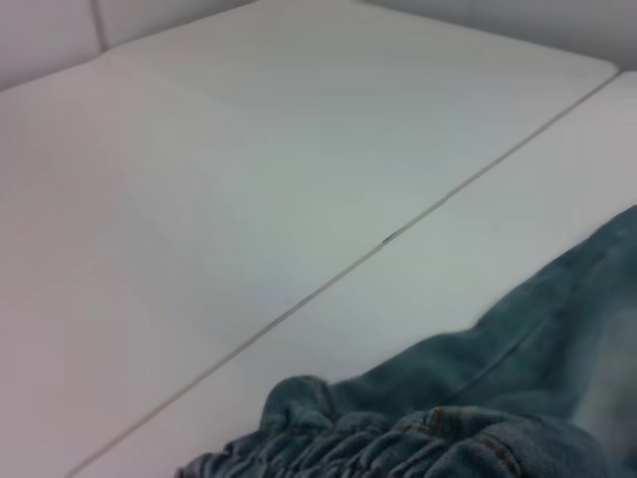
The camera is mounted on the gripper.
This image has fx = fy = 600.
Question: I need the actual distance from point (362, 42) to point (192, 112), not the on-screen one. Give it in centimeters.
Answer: 29.7 cm.

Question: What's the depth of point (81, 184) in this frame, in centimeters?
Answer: 60.0 cm.

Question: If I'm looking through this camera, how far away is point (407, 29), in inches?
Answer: 35.8 in.

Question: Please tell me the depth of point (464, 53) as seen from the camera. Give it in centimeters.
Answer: 82.2 cm.

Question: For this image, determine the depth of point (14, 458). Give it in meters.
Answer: 0.358 m.

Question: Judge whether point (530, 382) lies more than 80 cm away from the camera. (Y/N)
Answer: N.

